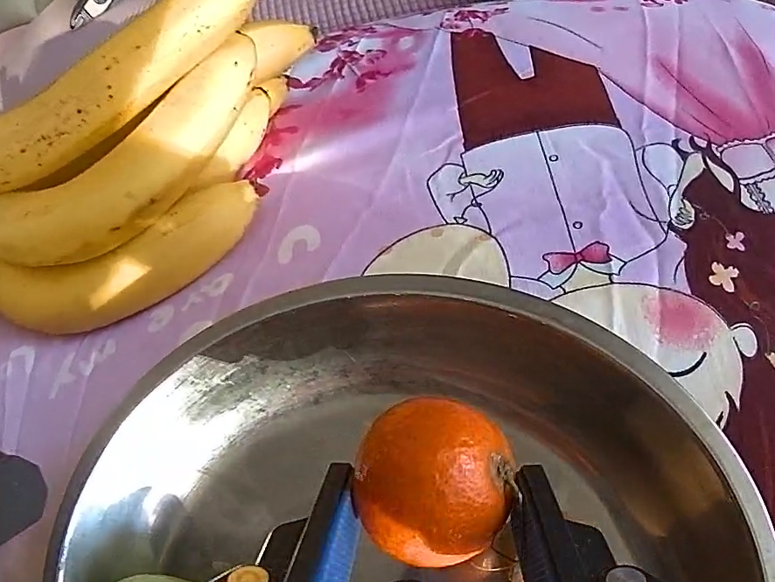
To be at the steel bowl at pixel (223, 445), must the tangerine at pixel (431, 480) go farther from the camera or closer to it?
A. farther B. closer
A.

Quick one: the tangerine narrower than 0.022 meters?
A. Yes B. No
B.

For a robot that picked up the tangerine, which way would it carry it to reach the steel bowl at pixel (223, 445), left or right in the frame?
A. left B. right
A.

